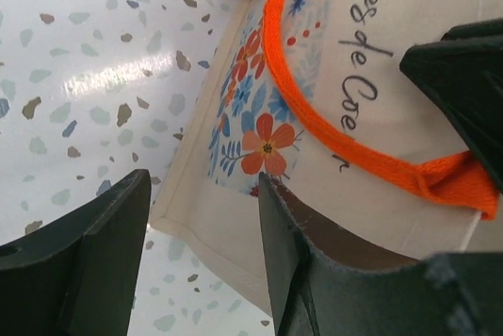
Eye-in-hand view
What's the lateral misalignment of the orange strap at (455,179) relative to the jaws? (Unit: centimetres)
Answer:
For the orange strap at (455,179): 10.0 cm right.
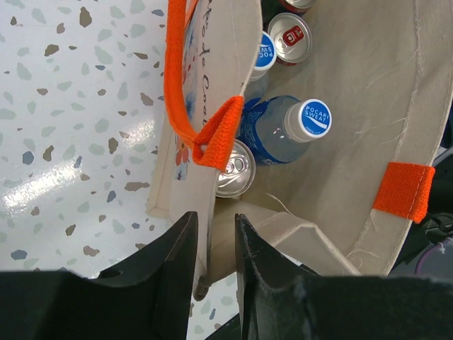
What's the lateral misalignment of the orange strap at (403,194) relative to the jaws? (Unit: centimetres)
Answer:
For the orange strap at (403,194): 12.8 cm right.
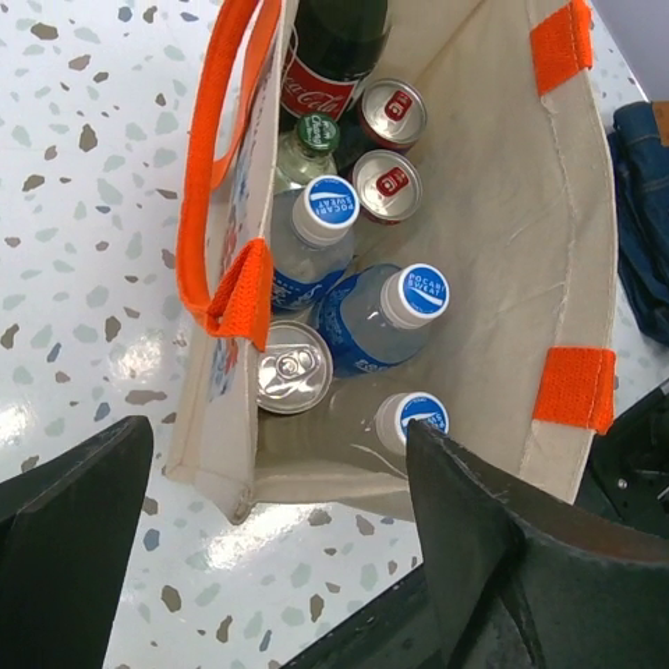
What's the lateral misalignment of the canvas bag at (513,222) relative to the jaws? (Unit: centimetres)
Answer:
For the canvas bag at (513,222): 13.4 cm right.
